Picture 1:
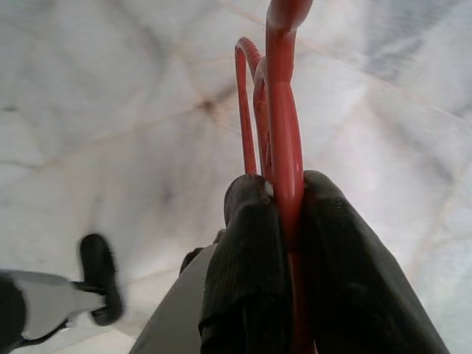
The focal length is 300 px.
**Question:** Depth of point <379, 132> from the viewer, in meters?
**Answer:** 0.645 meters

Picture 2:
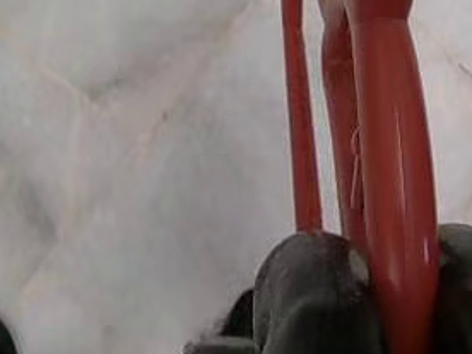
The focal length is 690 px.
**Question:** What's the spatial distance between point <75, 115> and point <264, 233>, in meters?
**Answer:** 0.213 meters

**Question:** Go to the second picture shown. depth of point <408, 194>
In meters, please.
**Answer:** 0.075 meters

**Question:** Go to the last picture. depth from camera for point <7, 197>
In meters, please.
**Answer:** 0.679 meters

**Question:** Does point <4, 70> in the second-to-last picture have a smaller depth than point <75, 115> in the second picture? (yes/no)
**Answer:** no

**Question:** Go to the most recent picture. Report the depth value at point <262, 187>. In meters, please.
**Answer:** 0.641 meters

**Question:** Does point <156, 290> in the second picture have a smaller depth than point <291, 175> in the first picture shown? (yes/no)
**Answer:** no

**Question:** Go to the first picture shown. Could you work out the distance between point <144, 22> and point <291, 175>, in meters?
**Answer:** 0.726 meters

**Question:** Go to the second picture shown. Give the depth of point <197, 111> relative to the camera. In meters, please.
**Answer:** 0.657 meters

